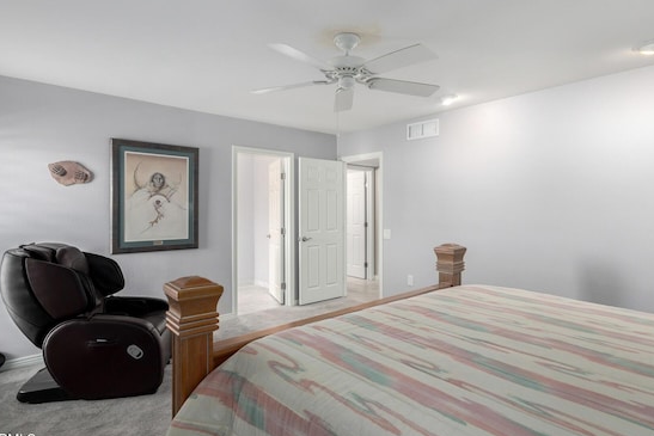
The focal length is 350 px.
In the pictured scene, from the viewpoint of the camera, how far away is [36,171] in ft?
10.3

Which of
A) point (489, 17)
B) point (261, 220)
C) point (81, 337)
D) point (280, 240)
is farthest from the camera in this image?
point (261, 220)

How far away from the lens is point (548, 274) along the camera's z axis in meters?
3.27

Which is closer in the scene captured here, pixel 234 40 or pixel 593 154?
pixel 234 40

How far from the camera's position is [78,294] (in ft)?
7.73

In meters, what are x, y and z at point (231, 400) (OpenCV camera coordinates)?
(-0.32, 0.61, 1.21)

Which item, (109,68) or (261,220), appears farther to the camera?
(261,220)

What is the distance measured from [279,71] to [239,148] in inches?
68.7

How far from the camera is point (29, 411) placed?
2388 millimetres

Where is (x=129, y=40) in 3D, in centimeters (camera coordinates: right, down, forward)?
(-129, -117, 229)

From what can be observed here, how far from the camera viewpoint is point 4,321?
3.05 meters

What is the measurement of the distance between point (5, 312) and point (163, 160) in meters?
1.86

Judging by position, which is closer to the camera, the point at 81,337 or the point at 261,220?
the point at 81,337

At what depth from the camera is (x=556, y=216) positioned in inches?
126

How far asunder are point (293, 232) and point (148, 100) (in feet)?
7.49

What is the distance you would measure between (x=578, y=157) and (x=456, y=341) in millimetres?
2574

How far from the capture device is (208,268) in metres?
4.13

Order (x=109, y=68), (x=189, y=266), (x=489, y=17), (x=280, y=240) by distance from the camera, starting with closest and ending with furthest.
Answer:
(x=489, y=17) < (x=109, y=68) < (x=189, y=266) < (x=280, y=240)

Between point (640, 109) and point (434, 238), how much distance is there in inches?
86.0

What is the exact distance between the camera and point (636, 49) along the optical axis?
2.38 m

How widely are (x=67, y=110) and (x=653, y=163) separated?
16.4ft

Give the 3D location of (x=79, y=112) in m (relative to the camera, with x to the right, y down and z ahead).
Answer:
(-2.31, -0.99, 3.31)

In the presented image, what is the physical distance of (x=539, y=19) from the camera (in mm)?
2007
